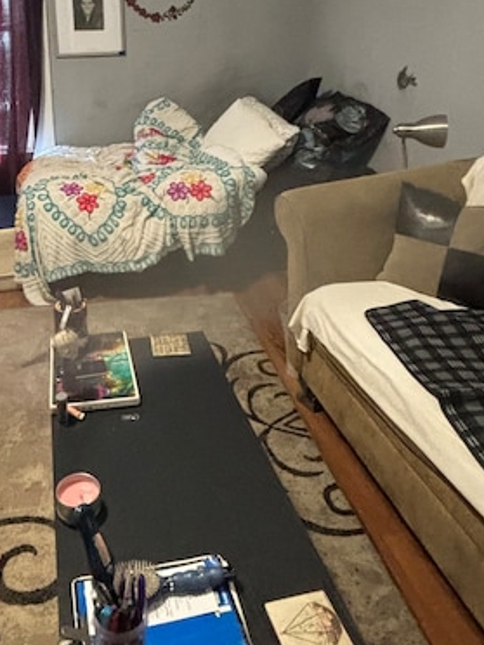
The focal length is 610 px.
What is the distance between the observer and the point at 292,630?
3.76 feet

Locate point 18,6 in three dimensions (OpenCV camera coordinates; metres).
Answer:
(-1.24, -1.76, 2.97)

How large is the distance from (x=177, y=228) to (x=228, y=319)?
0.46 m

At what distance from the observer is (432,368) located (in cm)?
173

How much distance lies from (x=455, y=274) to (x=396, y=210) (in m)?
0.29

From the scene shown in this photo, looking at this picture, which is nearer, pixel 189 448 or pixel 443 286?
pixel 189 448

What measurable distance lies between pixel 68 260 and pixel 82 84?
133 cm

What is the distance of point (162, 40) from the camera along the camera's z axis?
339cm

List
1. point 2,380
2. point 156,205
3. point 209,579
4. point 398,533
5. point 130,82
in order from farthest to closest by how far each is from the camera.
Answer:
point 130,82
point 156,205
point 2,380
point 398,533
point 209,579

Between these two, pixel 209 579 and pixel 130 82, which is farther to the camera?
pixel 130 82

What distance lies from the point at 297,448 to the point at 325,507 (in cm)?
23

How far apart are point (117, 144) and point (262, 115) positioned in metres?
0.97

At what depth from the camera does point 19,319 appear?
2.65 meters

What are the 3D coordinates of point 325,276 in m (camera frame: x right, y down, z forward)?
(0.26, -0.18, 2.13)

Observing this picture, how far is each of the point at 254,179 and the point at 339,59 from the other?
1047mm

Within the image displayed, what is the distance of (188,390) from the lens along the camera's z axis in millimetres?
1682

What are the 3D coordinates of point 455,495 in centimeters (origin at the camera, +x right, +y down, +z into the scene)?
(45, 34, 156)

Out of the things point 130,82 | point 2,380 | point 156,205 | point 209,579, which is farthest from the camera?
point 130,82

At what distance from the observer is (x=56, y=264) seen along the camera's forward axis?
2674 millimetres

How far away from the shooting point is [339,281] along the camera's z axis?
2.14 meters

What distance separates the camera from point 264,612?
46.2 inches

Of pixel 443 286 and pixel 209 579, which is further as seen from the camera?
pixel 443 286

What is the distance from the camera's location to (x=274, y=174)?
3077 millimetres
